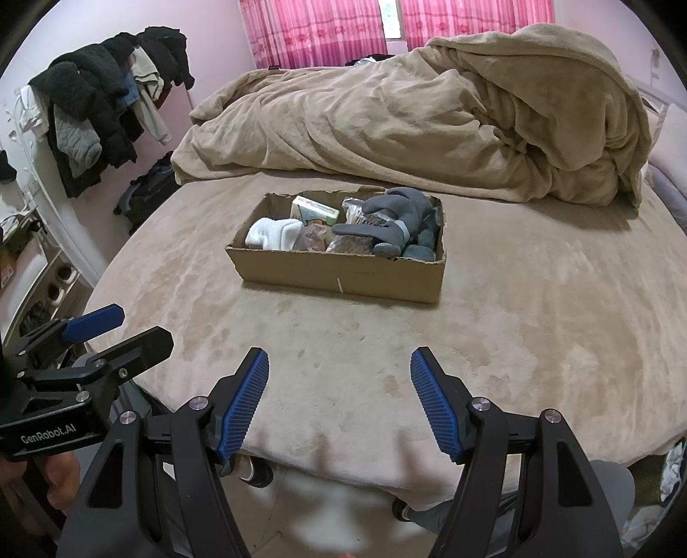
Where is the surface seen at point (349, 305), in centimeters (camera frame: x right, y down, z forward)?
(1.1, 2.8, 30.0)

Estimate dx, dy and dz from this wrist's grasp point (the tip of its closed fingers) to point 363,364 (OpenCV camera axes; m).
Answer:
(0.023, 0.047, 0.129)

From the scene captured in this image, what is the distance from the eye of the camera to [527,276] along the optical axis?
0.948 feet

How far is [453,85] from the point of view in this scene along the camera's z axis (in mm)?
330

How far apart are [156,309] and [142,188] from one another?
137.7cm

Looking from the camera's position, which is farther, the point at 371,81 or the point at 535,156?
the point at 371,81

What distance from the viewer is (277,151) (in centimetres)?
50.8

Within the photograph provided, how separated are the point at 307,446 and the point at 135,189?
173.6 centimetres

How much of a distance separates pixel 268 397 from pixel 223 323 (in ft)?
0.386

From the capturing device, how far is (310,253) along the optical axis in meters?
0.264

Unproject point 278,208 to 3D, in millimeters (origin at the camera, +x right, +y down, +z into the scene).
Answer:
(-92, -110, 382)

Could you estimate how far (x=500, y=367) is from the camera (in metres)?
0.226

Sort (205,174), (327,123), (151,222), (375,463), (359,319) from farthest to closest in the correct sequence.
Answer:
(205,174) > (151,222) > (327,123) > (359,319) > (375,463)

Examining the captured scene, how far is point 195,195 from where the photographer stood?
0.585m

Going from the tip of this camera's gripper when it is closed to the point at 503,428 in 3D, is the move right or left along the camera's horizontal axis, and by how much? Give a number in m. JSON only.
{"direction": "right", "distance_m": 0.049}

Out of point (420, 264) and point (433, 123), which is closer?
point (420, 264)

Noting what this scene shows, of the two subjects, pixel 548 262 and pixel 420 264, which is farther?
pixel 548 262

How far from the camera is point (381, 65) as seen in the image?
1.780 ft

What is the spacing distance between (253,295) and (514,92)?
1.721ft

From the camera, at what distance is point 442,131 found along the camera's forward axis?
0.360 meters

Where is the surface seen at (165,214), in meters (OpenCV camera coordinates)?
(-0.439, -0.169, 0.550)

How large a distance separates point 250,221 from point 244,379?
29.0 cm

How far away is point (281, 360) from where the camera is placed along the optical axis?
272mm

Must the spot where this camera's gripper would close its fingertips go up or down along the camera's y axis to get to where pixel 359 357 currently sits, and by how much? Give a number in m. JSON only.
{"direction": "down", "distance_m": 0.041}

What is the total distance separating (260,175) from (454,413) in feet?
2.066

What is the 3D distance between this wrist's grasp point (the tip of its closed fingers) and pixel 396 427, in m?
0.142

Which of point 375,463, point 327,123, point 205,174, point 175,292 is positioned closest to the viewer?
point 375,463
